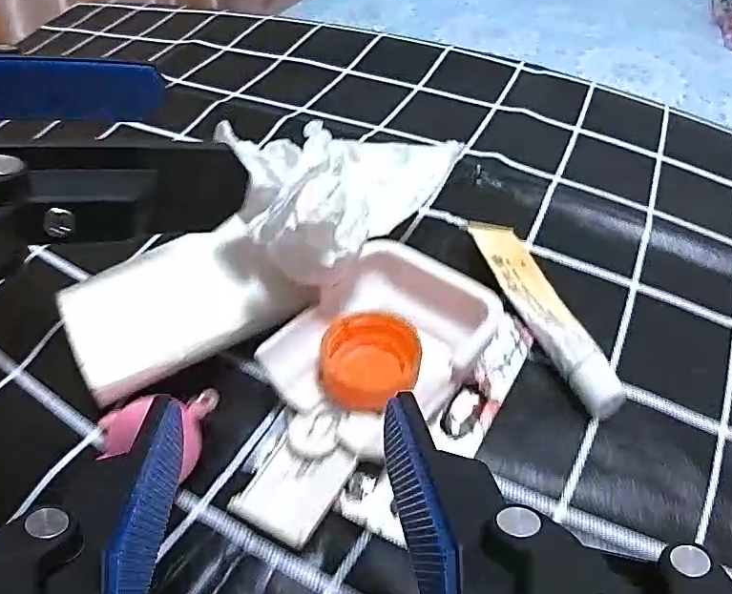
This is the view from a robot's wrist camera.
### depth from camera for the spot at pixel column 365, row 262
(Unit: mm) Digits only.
176

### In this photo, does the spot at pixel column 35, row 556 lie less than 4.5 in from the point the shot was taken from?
Yep

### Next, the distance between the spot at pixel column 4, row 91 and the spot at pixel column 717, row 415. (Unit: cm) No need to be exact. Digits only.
23

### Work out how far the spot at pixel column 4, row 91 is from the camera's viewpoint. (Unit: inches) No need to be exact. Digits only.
5

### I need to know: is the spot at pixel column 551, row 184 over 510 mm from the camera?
Nope

